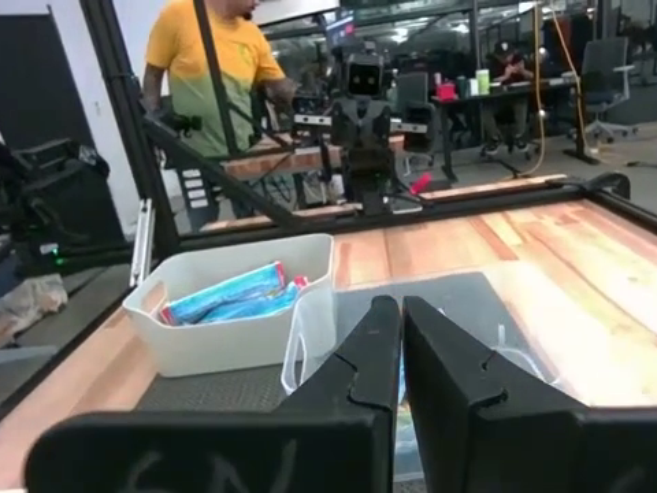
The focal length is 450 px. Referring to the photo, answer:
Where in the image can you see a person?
(199, 56)

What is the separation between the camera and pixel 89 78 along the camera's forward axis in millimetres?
3172

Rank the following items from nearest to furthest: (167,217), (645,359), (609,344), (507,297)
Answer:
(645,359) → (609,344) → (507,297) → (167,217)

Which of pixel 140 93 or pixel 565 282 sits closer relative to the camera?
pixel 565 282

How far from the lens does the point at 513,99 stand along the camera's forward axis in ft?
13.71

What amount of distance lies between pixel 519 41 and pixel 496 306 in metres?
4.57

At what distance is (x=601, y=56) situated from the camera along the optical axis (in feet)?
13.72

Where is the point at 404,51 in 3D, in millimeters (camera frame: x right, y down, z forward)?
(787, -2006, 4518)

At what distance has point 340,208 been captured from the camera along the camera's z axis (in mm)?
843

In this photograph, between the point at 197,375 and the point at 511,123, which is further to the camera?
the point at 511,123

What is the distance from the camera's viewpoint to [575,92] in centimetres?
415.0

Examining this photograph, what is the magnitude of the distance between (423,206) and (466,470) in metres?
0.73

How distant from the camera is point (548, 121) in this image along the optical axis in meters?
4.56

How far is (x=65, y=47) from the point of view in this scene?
3.07 meters

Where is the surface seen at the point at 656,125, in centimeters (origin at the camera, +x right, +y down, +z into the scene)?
(343.8, -127.2, 436.7)

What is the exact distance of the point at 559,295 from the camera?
45.6 centimetres

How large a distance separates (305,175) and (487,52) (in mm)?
3412

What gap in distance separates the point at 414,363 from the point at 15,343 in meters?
2.93
